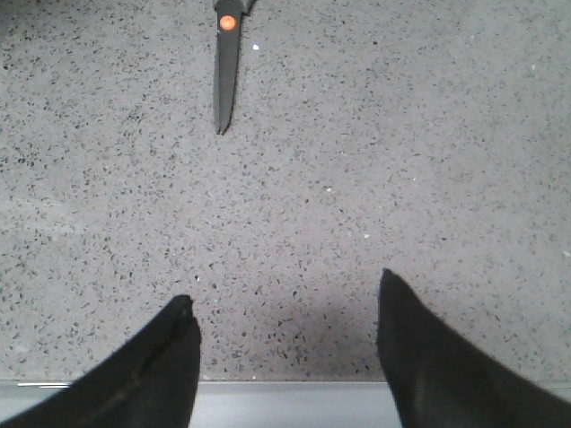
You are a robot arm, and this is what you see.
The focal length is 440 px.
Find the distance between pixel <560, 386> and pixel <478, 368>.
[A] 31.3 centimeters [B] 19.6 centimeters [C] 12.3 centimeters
[B] 19.6 centimeters
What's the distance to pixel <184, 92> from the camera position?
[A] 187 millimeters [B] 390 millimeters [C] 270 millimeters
[C] 270 millimeters
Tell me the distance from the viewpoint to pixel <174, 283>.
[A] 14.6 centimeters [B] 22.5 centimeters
[B] 22.5 centimeters
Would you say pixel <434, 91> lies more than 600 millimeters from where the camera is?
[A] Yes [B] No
[B] No
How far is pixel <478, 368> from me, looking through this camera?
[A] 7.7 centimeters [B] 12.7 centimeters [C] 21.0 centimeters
[A] 7.7 centimeters
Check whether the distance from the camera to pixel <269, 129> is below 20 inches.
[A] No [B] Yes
[B] Yes
